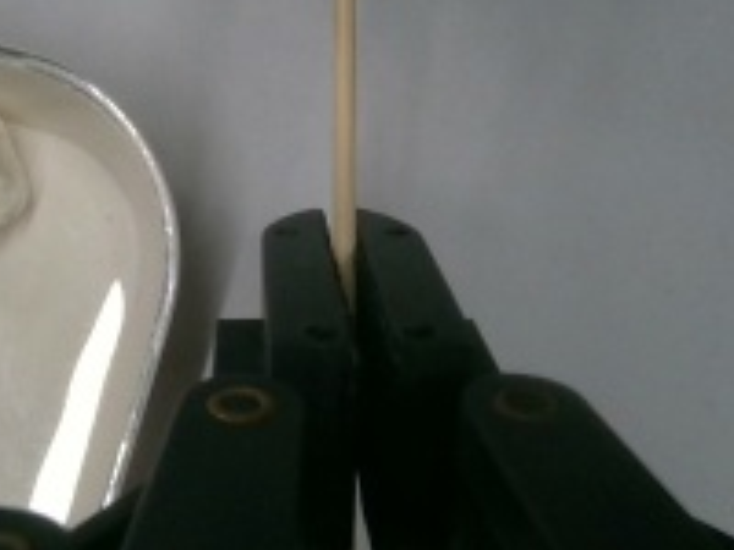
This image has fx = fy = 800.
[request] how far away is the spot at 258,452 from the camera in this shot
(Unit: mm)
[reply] About 64 mm.
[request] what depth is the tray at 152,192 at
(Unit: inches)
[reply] About 4.4 in.
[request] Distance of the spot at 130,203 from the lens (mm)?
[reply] About 122 mm.
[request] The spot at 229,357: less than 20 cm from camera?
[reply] Yes.
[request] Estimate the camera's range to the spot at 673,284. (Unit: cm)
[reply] About 13.1 cm.
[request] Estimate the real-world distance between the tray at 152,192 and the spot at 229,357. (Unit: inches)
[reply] About 1.5 in.
